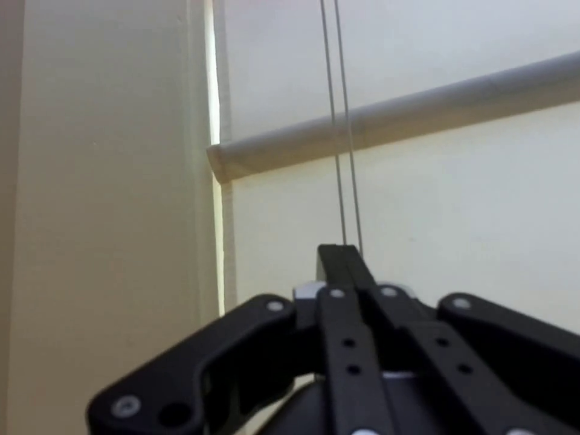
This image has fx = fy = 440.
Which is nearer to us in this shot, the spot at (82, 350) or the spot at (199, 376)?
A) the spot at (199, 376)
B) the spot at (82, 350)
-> A) the spot at (199, 376)
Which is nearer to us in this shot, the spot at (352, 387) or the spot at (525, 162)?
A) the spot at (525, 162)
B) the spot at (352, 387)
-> B) the spot at (352, 387)
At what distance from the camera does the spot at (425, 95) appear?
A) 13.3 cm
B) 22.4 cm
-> B) 22.4 cm
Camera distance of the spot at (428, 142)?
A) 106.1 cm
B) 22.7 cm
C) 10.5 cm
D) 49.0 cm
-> B) 22.7 cm
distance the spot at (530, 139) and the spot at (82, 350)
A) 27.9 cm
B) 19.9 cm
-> A) 27.9 cm
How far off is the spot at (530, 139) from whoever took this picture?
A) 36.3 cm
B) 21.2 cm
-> B) 21.2 cm
